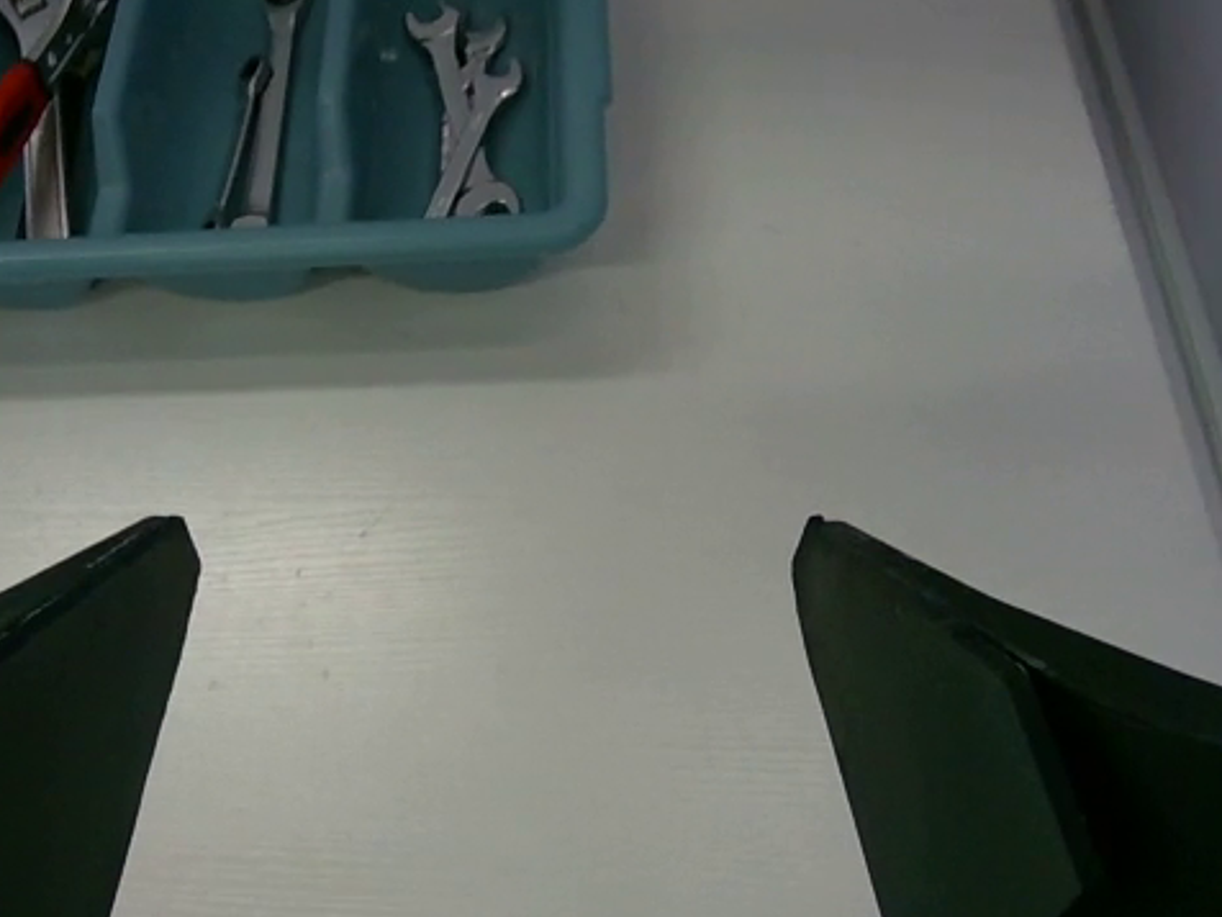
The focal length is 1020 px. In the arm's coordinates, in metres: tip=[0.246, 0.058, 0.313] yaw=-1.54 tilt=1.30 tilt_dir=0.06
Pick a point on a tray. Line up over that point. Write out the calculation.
Tray: at (191, 268)
Where the gripper would land: (570, 761)
Gap right in the image ≈ -0.163 m
Gap up in the image ≈ 0.206 m
Image right, in the arm's axes = (cos(yaw), sin(yaw)) = (cos(-1.54), sin(-1.54)) = (0.031, -1.000)
Image up, in the arm's axes = (-sin(yaw), cos(yaw)) = (1.000, 0.031)
Move = gap right × image right + gap up × image up = -0.163 × (0.031, -1.000) + 0.206 × (1.000, 0.031) = (0.201, 0.169) m
Target = tip + move = (0.246, 0.058) + (0.201, 0.169) = (0.447, 0.227) m
Length of the move = √(0.201² + 0.169²) = 0.263 m
Lined up before moving (within 0.02 m)? 0.263 ≥ 0.02, so no
